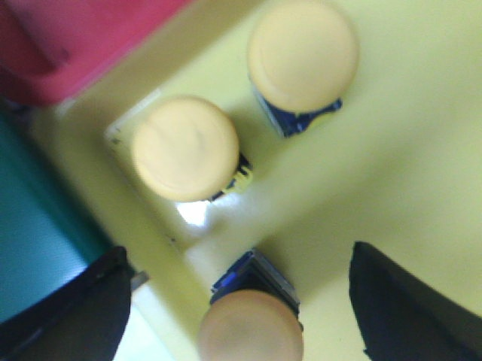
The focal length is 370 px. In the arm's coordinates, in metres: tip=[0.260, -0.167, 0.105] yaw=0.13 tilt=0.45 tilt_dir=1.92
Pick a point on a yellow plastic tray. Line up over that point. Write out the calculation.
Yellow plastic tray: at (385, 173)
Spot straight below the gripper: (263, 242)
Gap right in the picture ≈ 0.066 m
Gap up in the picture ≈ 0.037 m
Picture right, in the arm's axes = (cos(yaw), sin(yaw)) = (cos(0.13), sin(0.13)) = (0.992, 0.130)
Picture up, in the arm's axes = (-sin(yaw), cos(yaw)) = (-0.130, 0.992)
Move = gap right × picture right + gap up × picture up = 0.066 × (0.992, 0.130) + 0.037 × (-0.130, 0.992) = (0.061, 0.045) m
Target = tip + move = (0.260, -0.167) + (0.061, 0.045) = (0.321, -0.122) m
Length of the move = √(0.061² + 0.045²) = 0.076 m
Lined up already (within 0.02 m)? 0.076 ≥ 0.02, so no
